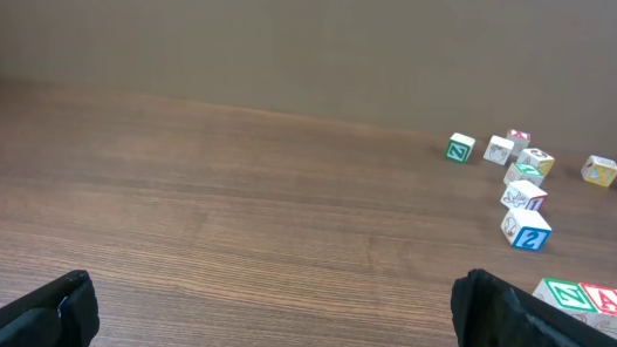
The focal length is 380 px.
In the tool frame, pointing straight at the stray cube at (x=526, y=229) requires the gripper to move down.
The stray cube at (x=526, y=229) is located 38 centimetres from the end effector's fingertips.
